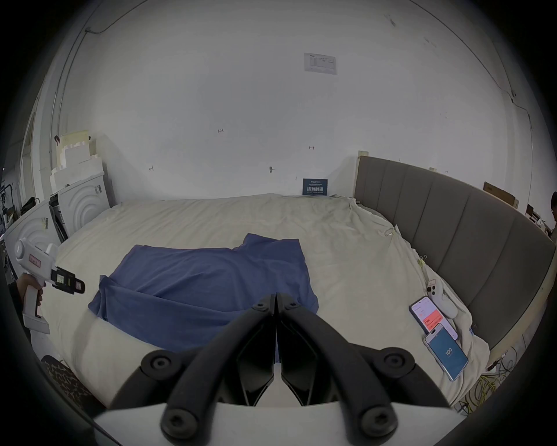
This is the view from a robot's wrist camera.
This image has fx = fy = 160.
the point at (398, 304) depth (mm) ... 307
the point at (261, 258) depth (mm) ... 473
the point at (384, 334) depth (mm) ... 251
